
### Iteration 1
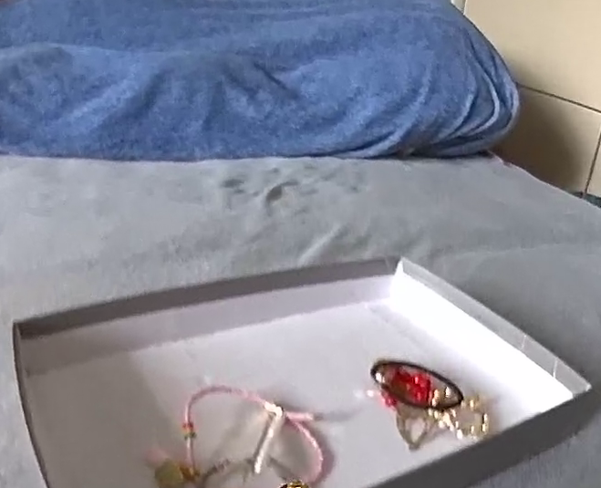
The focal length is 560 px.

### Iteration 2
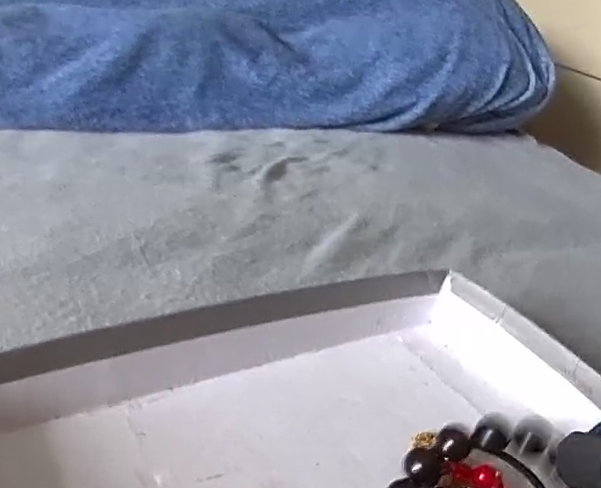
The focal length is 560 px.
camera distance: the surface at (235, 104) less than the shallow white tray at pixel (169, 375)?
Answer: Nope.
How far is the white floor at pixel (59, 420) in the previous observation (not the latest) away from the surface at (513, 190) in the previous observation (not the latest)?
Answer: 87.7 centimeters.
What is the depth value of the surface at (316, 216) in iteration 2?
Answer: 46.7 centimeters.
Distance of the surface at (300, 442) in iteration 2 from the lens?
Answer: 21.6 centimeters.
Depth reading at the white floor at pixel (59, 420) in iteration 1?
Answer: 26.6 centimeters.
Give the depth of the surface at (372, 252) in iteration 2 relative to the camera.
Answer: 42.1 centimeters.
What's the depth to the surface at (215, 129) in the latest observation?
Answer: 82.9 centimeters.
